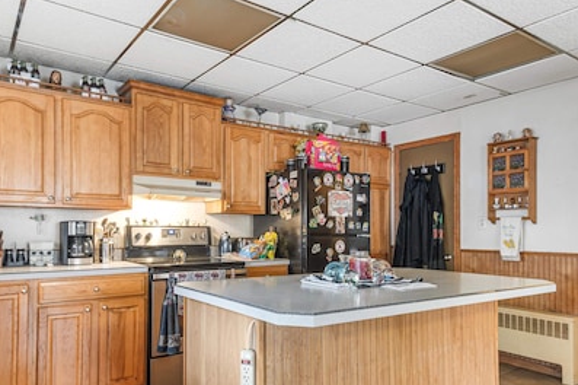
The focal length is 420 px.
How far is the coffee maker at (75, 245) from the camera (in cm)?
332.8
